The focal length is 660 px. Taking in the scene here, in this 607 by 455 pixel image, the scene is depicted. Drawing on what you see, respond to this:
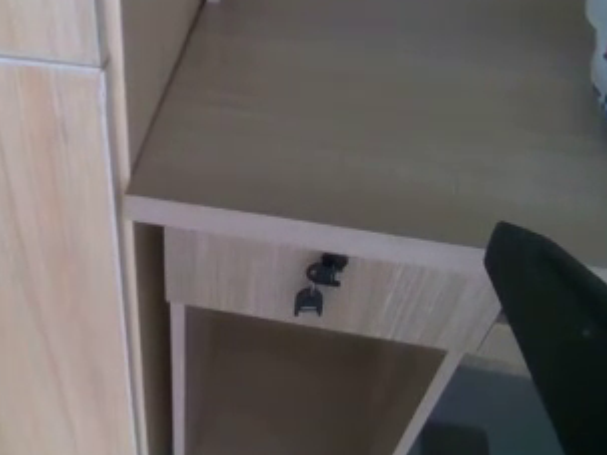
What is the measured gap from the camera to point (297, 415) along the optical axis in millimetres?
1023

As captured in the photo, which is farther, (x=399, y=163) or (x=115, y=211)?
(x=399, y=163)

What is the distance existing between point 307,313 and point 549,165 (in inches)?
9.32

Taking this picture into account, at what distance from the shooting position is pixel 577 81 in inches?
27.59

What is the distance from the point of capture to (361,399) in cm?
105.9

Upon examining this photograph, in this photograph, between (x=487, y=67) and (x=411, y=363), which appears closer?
(x=487, y=67)

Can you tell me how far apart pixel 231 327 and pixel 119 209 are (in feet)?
2.04

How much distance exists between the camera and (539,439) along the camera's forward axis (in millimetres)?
1193

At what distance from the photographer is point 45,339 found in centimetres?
64.3

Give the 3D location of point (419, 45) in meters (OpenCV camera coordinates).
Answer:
(0.112, -0.182, 0.712)

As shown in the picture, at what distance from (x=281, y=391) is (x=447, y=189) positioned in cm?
58.5

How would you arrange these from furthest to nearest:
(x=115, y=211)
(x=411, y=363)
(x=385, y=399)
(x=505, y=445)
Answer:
(x=505, y=445), (x=385, y=399), (x=411, y=363), (x=115, y=211)

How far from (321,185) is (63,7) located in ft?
0.80

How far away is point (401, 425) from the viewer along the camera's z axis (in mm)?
786

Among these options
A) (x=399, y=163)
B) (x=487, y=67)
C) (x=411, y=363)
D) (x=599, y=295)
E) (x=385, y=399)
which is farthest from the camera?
(x=385, y=399)

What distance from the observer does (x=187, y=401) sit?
79.3cm

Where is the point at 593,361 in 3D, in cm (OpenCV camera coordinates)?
(4.3, 2.1, 10.7)

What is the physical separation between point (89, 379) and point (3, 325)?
11.6cm

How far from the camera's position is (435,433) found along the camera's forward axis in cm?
116.5

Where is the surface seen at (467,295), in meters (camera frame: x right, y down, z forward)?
(0.132, 0.058, 0.576)

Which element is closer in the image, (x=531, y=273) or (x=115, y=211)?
(x=531, y=273)

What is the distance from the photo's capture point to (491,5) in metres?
0.79

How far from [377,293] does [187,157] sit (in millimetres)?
199
